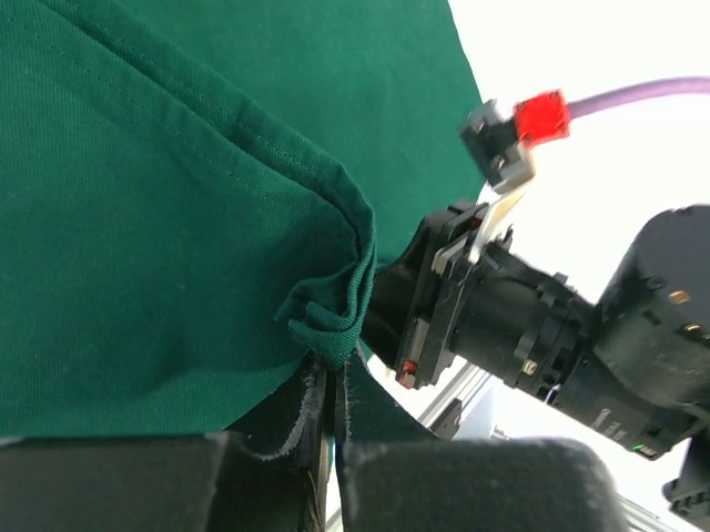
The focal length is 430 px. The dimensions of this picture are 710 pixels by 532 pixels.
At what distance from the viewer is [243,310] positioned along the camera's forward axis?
238 mm

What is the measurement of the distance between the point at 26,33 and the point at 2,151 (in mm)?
43

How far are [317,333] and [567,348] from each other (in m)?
0.128

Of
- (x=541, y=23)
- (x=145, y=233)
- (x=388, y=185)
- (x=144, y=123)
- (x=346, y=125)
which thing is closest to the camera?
(x=144, y=123)

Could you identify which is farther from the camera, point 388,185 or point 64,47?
point 388,185

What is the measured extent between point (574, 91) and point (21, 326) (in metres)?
0.600

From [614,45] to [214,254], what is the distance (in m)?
0.523

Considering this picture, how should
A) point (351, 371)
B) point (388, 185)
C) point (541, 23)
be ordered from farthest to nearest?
1. point (541, 23)
2. point (388, 185)
3. point (351, 371)

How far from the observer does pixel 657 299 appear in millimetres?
135

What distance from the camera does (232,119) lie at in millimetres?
190

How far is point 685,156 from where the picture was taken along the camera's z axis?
1.646ft

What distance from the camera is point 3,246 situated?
17.0 cm

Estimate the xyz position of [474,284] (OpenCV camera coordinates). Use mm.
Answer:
(56, 7, 215)

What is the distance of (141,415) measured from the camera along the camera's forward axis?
23.1cm

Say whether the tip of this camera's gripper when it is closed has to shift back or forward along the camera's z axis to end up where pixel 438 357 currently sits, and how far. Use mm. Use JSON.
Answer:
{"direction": "forward", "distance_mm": 75}

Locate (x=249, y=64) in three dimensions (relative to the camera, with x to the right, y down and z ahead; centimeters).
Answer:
(-5.9, -10.7, 22.5)

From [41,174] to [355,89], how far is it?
191 mm

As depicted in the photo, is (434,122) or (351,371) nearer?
(351,371)

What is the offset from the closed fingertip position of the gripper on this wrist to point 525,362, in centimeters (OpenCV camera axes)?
(8.6, 2.0, 5.6)

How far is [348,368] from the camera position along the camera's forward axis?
4.36 inches

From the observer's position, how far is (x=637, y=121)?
0.514 meters

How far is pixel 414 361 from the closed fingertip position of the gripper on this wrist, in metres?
0.101

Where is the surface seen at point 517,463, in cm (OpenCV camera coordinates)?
(1.2, 1.5, 3.2)

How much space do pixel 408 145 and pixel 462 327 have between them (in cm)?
19.2

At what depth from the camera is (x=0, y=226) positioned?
0.548 feet

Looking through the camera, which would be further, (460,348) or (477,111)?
(460,348)

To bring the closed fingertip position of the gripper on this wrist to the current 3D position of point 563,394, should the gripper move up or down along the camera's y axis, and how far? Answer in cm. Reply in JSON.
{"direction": "down", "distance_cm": 3.3}
